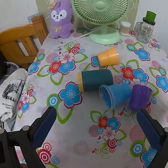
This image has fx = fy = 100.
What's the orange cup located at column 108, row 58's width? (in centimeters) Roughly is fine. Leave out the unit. 8
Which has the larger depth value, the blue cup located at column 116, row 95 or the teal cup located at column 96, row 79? teal cup
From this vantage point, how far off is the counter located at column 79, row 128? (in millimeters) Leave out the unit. 268
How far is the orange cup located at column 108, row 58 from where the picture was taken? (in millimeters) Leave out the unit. 354
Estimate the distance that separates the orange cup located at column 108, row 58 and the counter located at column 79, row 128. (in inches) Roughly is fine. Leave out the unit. 10
